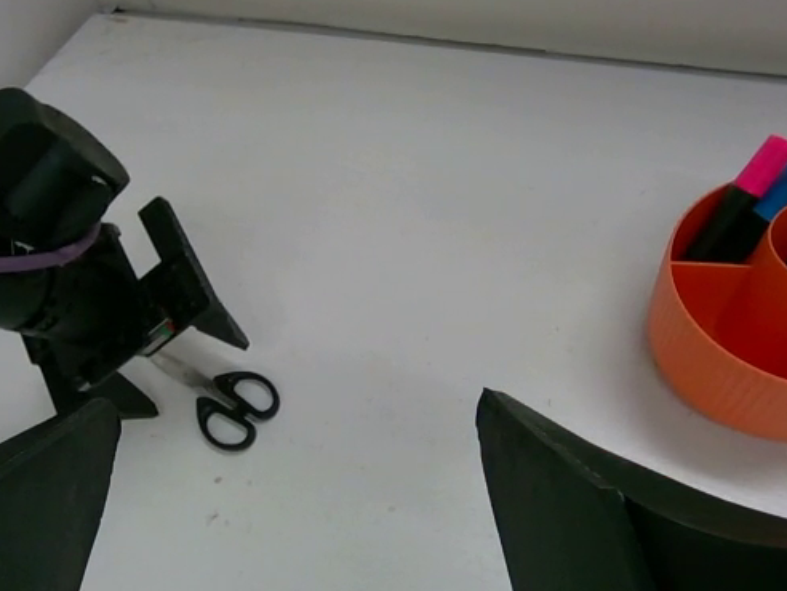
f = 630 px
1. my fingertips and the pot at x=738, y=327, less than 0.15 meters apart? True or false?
False
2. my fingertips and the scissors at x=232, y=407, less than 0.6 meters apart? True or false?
True
